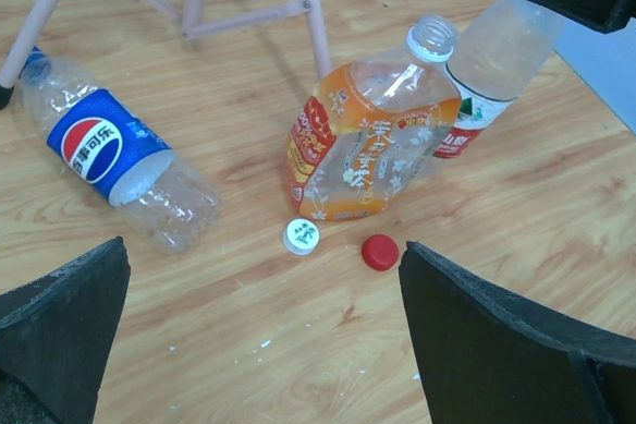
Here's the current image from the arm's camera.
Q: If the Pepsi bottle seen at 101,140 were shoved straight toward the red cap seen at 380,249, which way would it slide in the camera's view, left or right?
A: right
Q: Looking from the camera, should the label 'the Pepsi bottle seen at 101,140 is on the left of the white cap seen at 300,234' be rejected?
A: no
